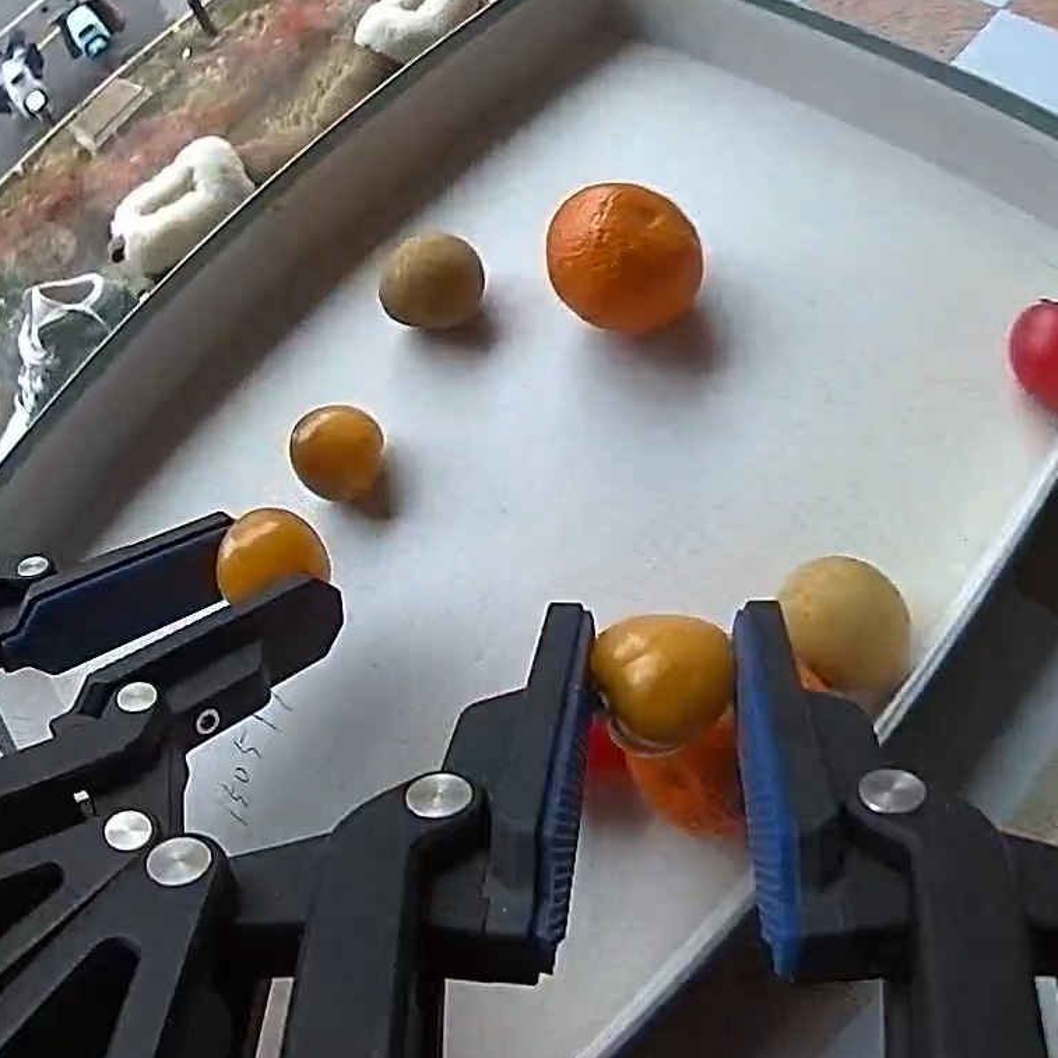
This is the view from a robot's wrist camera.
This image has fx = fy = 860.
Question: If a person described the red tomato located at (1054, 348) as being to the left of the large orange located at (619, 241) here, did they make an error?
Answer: yes

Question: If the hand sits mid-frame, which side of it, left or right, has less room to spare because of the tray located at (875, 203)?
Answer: right

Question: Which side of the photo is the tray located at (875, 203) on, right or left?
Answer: right

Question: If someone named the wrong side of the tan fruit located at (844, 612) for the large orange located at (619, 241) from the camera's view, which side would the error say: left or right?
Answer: right

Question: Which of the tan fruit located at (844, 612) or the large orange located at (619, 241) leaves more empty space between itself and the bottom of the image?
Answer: the large orange

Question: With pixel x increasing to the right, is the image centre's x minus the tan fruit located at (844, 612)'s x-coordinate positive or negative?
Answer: negative

